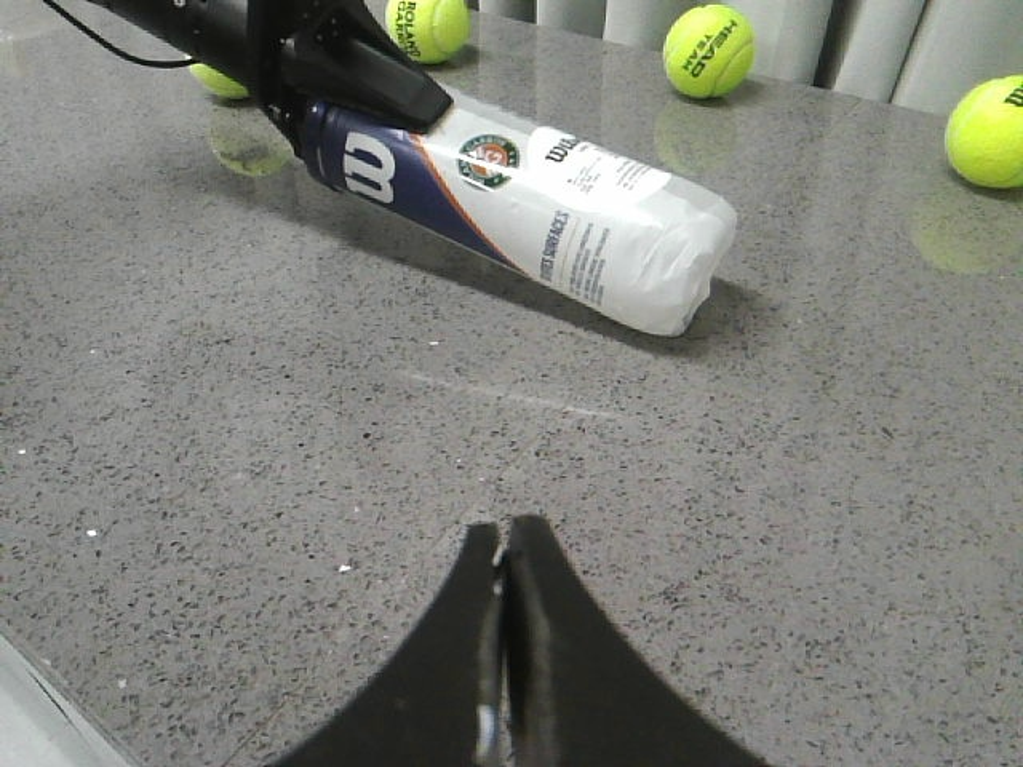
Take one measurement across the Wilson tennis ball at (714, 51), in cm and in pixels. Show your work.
True span ≈ 6.5 cm
Edge pixels: (662, 51), (753, 51)
Span in the image = 753 - 662 = 91 px
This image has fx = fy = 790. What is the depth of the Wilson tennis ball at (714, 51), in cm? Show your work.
Distance from the camera = focal length · true span / span in the image = 790 · 6.5 / 91 = 56.4 cm
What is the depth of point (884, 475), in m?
0.326
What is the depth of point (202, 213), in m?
0.483
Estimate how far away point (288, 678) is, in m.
0.260
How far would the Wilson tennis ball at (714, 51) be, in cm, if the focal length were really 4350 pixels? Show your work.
Distance from the camera = focal length · true span / span in the image = 4350 · 6.5 / 91 = 310.7 cm
